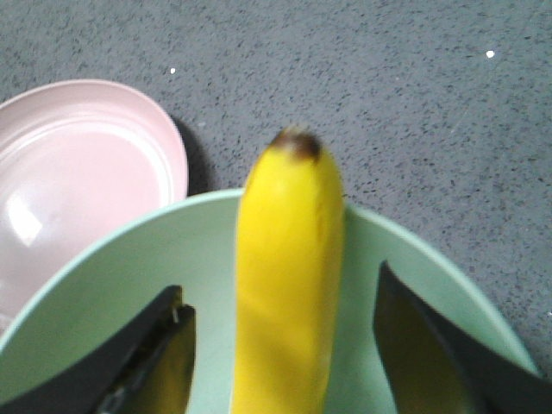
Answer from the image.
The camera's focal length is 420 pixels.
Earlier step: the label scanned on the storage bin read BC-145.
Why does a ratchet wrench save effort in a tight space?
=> It turns the fastener one way and swings back freely, so you don't have to lift it off and reset it each time.
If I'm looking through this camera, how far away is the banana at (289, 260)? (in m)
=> Approx. 0.139 metres.
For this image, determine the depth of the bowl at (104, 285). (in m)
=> Approx. 0.186 metres.
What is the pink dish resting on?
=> A speckled grey surface
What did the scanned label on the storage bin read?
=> The storage bin's label read BC-145.
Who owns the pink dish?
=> Can't tell from the photo
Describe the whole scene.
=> A yellow banana-shaped object with a dark brown tip is held up over a pale green dish, between two dark, blurry gripper fingers. A pink dish sits beside the green one, and both are on a speckled grey surface.
